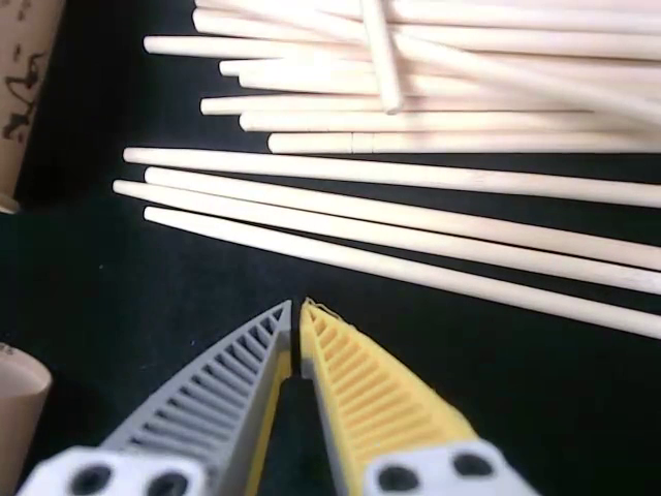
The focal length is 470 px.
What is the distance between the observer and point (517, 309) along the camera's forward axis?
12.6 centimetres

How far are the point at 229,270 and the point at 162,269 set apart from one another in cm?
2.0

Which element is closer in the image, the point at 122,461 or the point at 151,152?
the point at 122,461

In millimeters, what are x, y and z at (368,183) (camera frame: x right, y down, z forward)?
(14, -17, 135)

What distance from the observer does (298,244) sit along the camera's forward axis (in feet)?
0.441

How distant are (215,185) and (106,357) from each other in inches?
2.35

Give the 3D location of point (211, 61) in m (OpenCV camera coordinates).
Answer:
(-0.033, -0.054, 0.143)

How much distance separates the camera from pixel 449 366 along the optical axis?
0.124 m

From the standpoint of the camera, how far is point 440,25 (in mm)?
136

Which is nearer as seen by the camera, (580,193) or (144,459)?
(144,459)

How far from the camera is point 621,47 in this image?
0.127 meters

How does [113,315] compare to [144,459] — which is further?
[113,315]

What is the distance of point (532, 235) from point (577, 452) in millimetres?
56

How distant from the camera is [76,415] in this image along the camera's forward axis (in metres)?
0.140

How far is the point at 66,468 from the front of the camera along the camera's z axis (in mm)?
71

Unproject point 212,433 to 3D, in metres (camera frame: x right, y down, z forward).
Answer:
(-0.019, 0.034, 0.083)

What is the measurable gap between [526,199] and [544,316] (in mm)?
32

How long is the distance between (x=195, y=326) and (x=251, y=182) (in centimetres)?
4.5

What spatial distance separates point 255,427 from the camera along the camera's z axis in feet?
0.305

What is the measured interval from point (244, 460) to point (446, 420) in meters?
0.037

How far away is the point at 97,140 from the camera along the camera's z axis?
0.480ft
